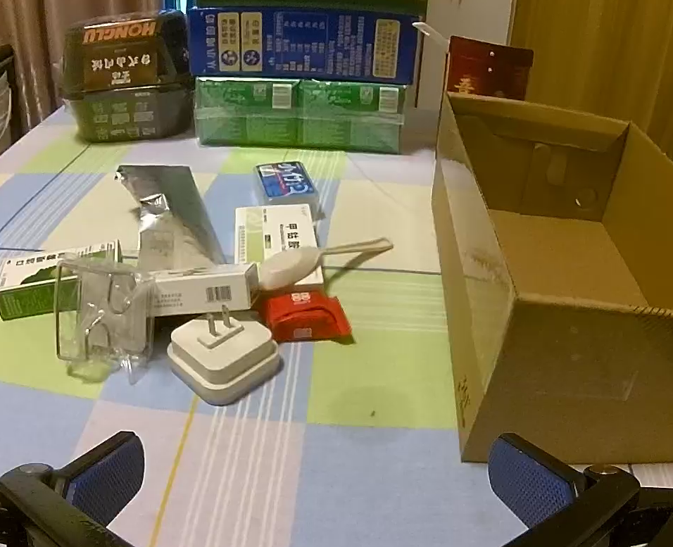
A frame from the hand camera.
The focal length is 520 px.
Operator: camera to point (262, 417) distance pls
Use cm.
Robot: 33.3 cm
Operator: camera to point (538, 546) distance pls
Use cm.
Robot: 6.3 cm
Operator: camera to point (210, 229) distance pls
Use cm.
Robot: 45.9 cm
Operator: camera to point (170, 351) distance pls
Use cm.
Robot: 35.6 cm
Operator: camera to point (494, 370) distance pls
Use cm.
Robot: 26.4 cm
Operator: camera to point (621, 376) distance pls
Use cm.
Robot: 25.9 cm
